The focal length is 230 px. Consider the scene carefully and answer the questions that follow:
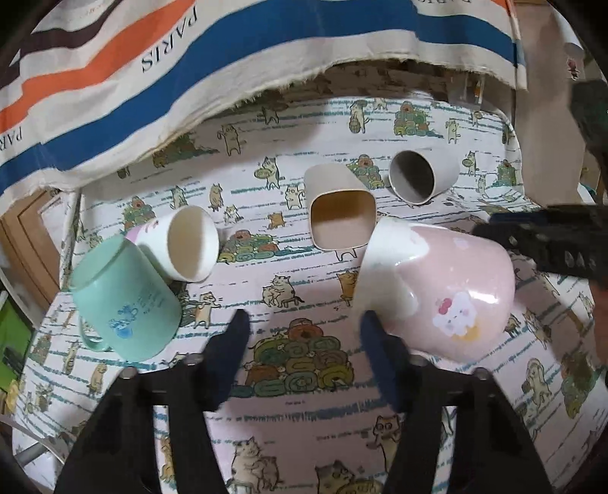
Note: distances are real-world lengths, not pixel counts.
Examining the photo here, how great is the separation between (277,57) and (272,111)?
0.386ft

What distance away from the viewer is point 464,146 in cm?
33.9

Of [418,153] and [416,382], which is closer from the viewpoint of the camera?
[416,382]

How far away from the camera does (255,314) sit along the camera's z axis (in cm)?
19.3

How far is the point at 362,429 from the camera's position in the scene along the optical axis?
0.358ft

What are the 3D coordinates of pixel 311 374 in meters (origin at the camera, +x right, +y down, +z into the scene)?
(0.006, 0.083, 0.146)

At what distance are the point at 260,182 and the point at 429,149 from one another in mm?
266

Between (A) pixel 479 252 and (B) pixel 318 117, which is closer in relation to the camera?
(A) pixel 479 252

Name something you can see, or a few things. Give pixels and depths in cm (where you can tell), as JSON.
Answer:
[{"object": "mint-green mug", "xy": [125, 300], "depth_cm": 13.6}, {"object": "grey cup", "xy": [418, 175], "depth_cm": 33.4}, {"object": "white cup", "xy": [190, 243], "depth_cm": 25.0}, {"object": "beige square cup", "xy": [342, 213], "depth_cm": 28.0}, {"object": "pink mug", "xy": [448, 289]}]

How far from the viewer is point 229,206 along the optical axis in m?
0.346

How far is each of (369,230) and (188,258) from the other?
20.4 centimetres

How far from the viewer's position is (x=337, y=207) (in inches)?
11.04

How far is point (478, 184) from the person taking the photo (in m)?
0.366

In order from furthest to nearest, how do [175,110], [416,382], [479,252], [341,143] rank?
[341,143], [175,110], [479,252], [416,382]

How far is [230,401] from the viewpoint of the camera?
132 millimetres

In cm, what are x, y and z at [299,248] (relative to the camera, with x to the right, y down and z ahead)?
(-0.4, -0.6, 25.9)

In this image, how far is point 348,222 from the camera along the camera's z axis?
0.900 ft

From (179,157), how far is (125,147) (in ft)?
0.318
